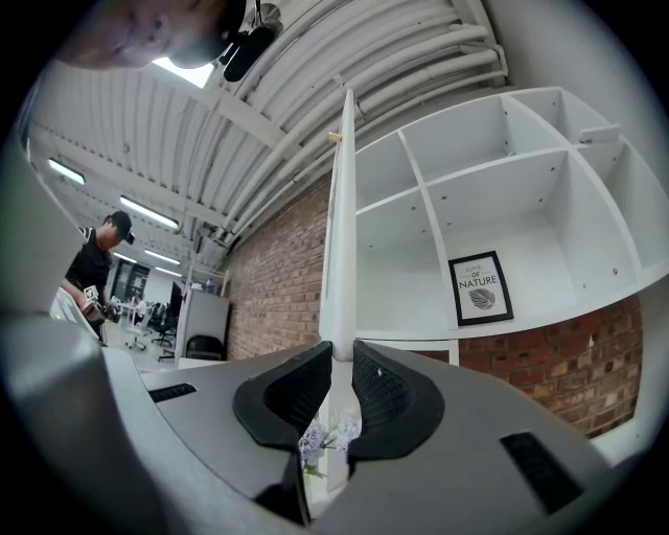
depth of pixel (x=437, y=192)
I need it in inches. Roughly is fine. Reply in plain English.

Somewhere near 13 in.

How far is pixel (x=272, y=302) from where the picture was taken? I need it in inches. Roughly is fine. Reply in plain English.

47 in or so.

please estimate depth for the framed pic at (x=480, y=289)
I need it in inches. Roughly is fine. Reply in plain English.

I'd estimate 14 in.

Along the viewing direction, how far away is pixel (x=382, y=160)? I need it in inches. Roughly is fine. Reply in plain English.

I'd say 21 in.

